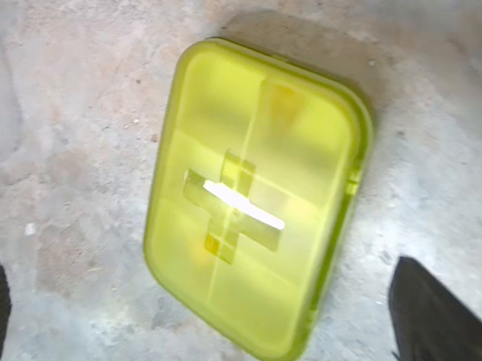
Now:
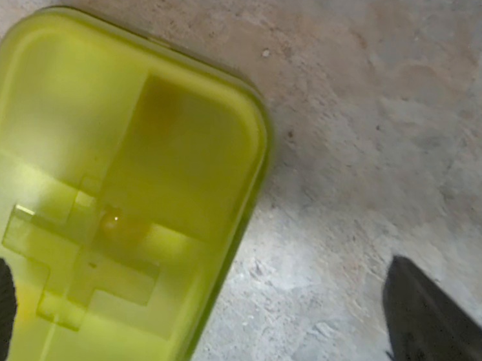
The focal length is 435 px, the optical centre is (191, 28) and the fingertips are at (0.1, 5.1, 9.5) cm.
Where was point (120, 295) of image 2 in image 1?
[256, 240]
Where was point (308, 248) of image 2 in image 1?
[433, 240]
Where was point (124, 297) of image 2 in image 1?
[259, 242]
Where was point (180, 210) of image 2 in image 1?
[301, 184]
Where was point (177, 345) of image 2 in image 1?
[306, 290]
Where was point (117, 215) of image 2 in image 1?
[257, 185]
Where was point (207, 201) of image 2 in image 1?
[319, 179]
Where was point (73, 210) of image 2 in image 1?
[228, 179]
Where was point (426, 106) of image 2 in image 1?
out of view
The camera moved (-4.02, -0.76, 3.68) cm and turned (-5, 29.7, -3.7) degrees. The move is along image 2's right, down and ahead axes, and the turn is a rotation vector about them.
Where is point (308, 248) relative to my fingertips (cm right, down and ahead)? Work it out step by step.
Same point in image 1: (433, 240)
Lens distortion: small
Without the rotation = (433, 240) rotated by (5, -29.7, 3.7) degrees = (172, 179)
Disparity in x = 172 - 308 = -136 px
Pixels from centre = 172 - 191 = -19 px
Depth = (focal length * move right - pixels from centre * move ahead) / disparity = (435 * (-4.02) - (-19) * 3.68) / (-136) = (-1748.7 - (-69.92)) / (-136) = -1678.78 / (-136) = 12.3 cm
Right of the camera ≈ 3.4 cm
Down from the camera ≈ 5.8 cm
Offset = (right, down, depth) - fingertips = (3.4, 5.8, 12.3) - (0.1, 5.1, 9.5) = (3.3, 0.7, 2.8) cm
Is that point where the fingertips would close? no
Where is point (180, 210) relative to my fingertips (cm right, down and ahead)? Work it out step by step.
Same point in image 1: (301, 184)
Lens distortion: small
Without the rotation = (301, 184) rotated by (5, -29.7, 3.7) degrees = (61, 142)
Disparity in x = 61 - 180 = -119 px
Pixels from centre = 61 - 191 = -130 px
Depth = (focal length * move right - pixels from centre * move ahead) / disparity = (435 * (-4.02) - (-130) * 3.68) / (-119) = (-1748.7 - (-478.4)) / (-119) = -1270.3 / (-119) = 10.7 cm
Right of the camera ≈ -0.2 cm
Down from the camera ≈ 4.2 cm
Offset = (right, down, depth) - fingertips = (-0.2, 4.2, 10.7) - (0.1, 5.1, 9.5) = (-0.3, -0.9, 1.2) cm
Is that point where the fingertips would close? maybe
